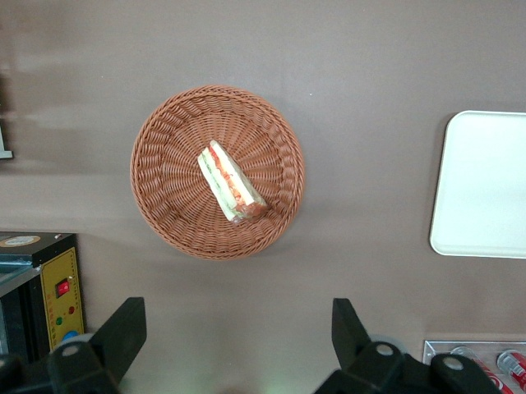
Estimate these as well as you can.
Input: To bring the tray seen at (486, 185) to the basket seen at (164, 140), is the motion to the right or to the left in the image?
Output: Left.
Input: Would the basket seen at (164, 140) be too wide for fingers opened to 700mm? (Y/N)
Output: N.
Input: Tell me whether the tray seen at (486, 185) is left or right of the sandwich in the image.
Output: Right.
